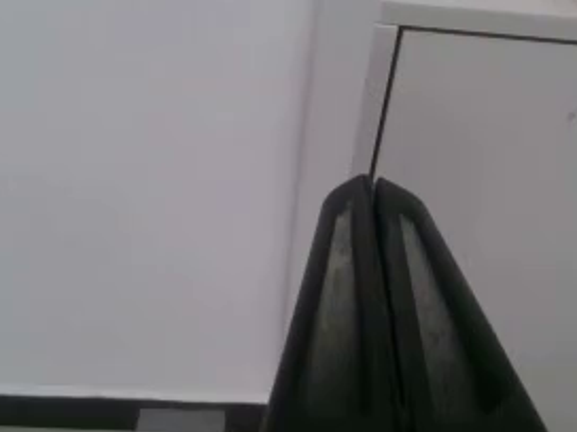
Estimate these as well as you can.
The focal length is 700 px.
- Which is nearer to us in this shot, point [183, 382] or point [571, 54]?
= point [571, 54]
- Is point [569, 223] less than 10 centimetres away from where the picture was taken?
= No.
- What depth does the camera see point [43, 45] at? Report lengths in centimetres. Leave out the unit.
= 50.7
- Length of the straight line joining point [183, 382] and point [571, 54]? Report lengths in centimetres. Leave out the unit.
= 62.7
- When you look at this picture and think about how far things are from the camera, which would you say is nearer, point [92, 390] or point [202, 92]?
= point [202, 92]
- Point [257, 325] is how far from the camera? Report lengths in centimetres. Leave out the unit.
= 70.6
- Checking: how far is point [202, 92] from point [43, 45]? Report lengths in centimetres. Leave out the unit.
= 11.7
